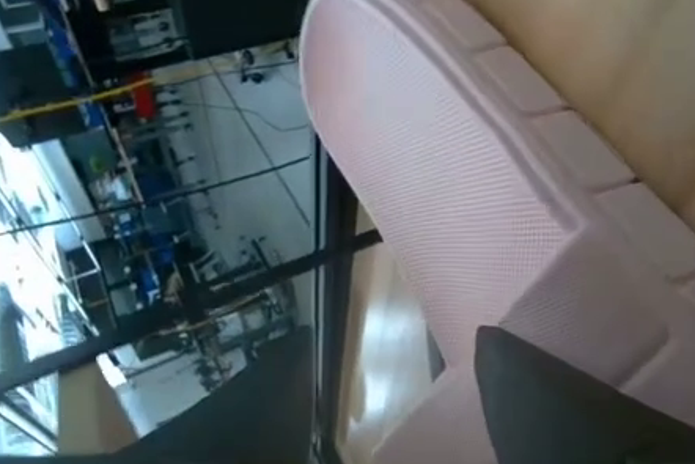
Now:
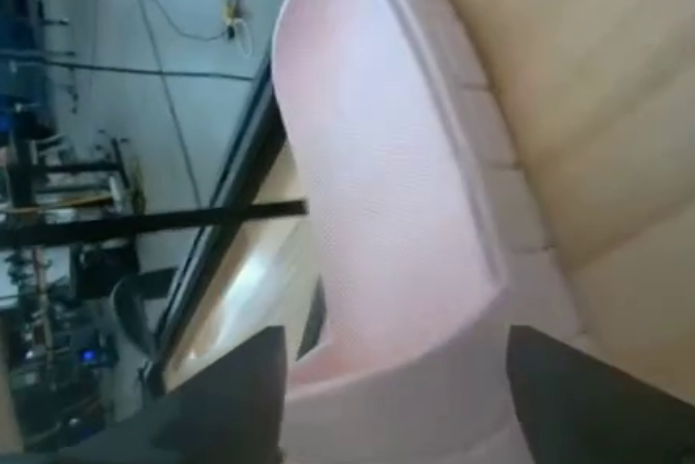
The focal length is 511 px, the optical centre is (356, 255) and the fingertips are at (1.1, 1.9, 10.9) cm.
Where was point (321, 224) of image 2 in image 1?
[391, 234]
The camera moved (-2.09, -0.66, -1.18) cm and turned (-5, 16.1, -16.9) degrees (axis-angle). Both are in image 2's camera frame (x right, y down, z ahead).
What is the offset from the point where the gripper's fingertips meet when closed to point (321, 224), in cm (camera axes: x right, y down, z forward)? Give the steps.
In image 1: (391, 234)
Lens distortion: small
With the camera's turn undone = (391, 234) rotated by (5, -16.1, 16.9) degrees = (259, 178)
Parallax in x = 259 − 321 = -62 px
Pixels from centre = 259 − 356 = -97 px
Depth = (focal length × move right − pixels from centre × move ahead) ÷ parallax = (511 × (-2.09) − (-97) × (-1.18)) ÷ (-62) = (-1067.99 − 114.46) ÷ (-62) = -1182.45 ÷ (-62) = 19.1 cm
Right of the camera = (x − centre x) × depth ÷ focal length = (321 − 356) × 19.1 ÷ 511 = -1.3 cm
Down from the camera = (y − centre y) × depth ÷ focal length = (224 − 255) × 19.1 ÷ 511 = -1.2 cm
Offset = (right, down, depth) − fingertips = (-1.3, -1.2, 19.1) − (1.1, 1.9, 10.9) = (-2.4, -3.1, 8.2) cm
Would closing now pinch that exact spot? no
